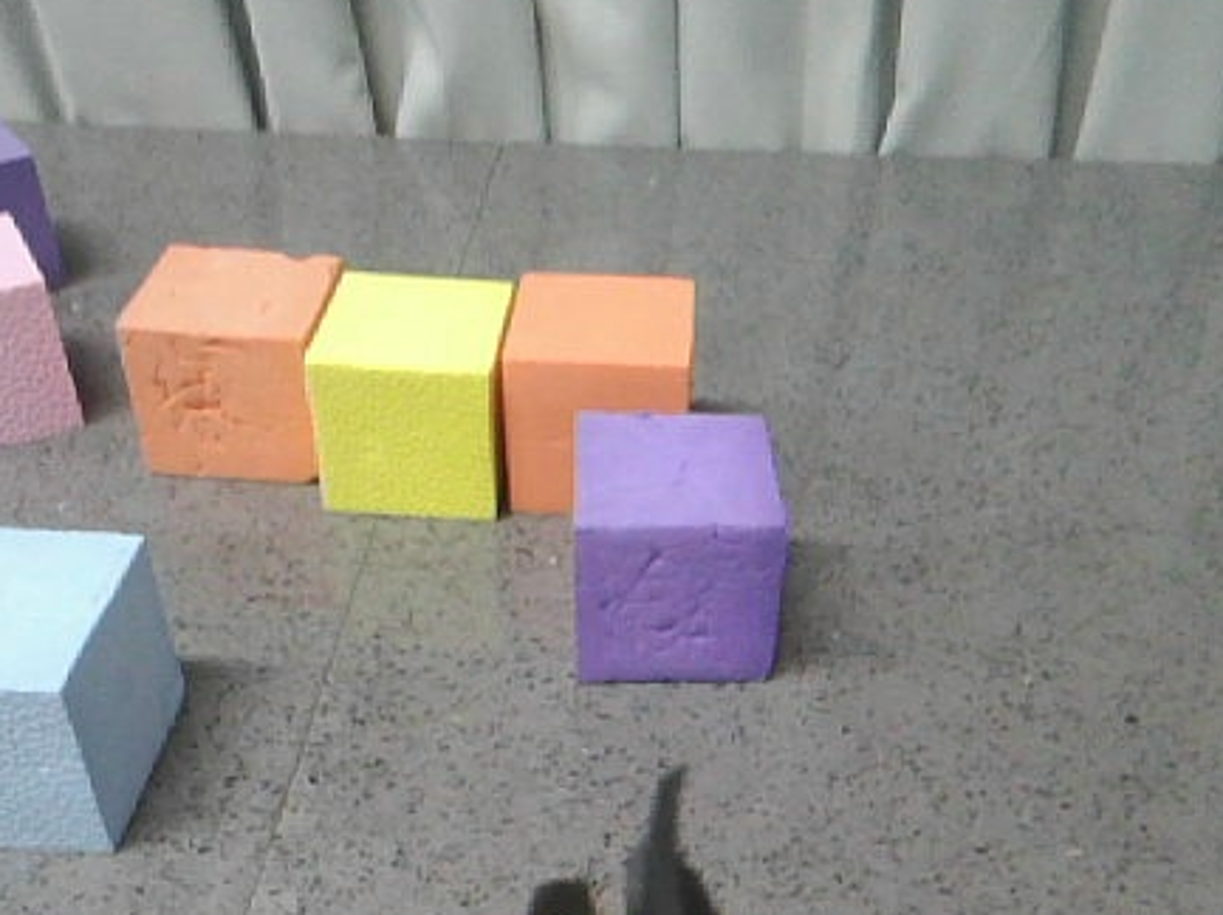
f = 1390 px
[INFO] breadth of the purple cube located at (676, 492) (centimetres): 5.7
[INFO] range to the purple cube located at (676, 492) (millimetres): 387
